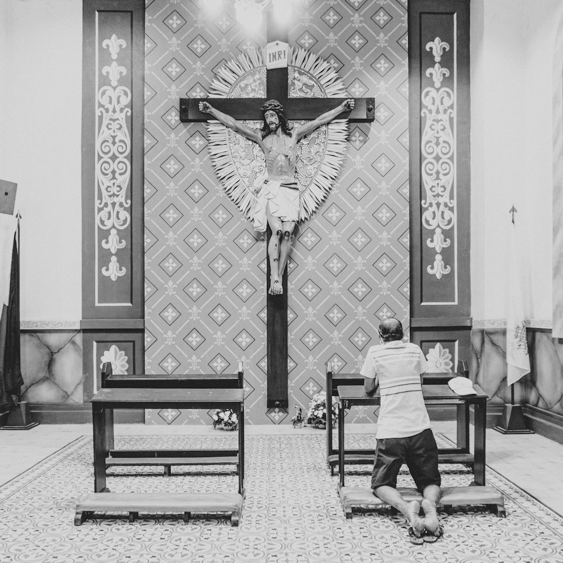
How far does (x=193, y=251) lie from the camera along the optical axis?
5.62 m

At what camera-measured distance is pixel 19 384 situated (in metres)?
5.41

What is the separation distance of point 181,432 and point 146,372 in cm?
71

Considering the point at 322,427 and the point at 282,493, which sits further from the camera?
the point at 322,427

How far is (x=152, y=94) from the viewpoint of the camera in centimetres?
565

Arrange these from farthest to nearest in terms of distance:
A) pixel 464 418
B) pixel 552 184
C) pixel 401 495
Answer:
pixel 552 184 > pixel 464 418 > pixel 401 495

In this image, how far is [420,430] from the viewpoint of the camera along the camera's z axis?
3.09 metres

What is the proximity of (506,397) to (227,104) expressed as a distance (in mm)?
4005

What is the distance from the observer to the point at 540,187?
17.4 feet

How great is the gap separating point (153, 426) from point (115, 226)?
2.05 metres

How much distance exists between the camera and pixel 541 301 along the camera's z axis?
5.25 metres

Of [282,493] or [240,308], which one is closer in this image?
[282,493]

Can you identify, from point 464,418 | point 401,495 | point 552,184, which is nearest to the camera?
point 401,495

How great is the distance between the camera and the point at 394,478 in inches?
124

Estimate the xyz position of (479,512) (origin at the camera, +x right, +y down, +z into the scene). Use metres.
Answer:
(1.14, 1.33, 3.21)

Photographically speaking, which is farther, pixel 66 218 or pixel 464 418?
pixel 66 218

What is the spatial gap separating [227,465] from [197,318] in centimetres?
173

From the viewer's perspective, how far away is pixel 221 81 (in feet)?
18.6

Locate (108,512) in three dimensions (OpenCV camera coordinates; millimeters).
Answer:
(-993, 1329, 3205)

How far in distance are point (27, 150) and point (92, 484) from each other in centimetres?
356

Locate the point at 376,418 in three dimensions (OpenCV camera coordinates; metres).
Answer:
(0.96, 1.38, 5.61)

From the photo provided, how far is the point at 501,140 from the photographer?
5562 millimetres

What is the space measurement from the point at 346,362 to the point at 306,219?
1496mm
